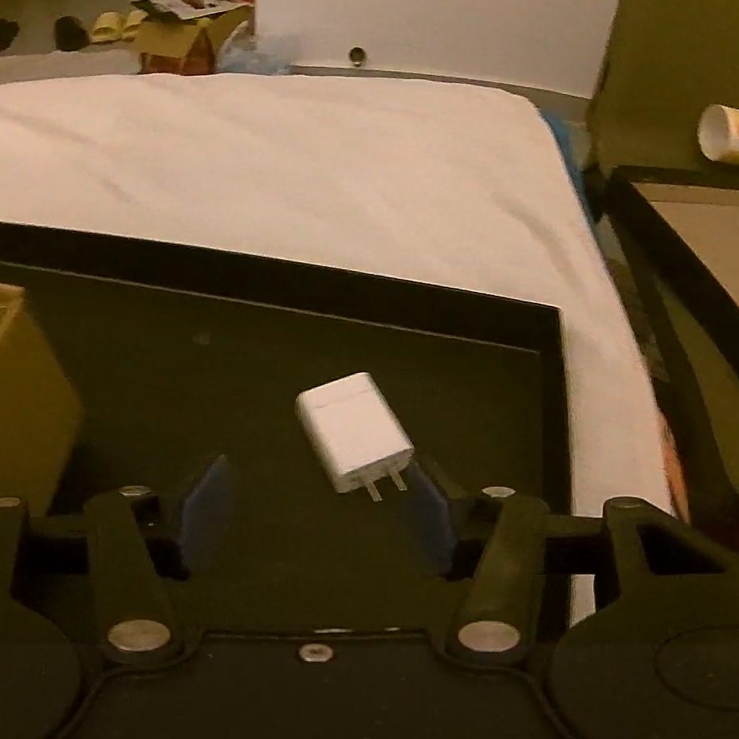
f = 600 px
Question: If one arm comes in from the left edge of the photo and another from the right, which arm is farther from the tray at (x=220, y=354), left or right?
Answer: right

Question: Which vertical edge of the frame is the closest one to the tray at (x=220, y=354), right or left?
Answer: left

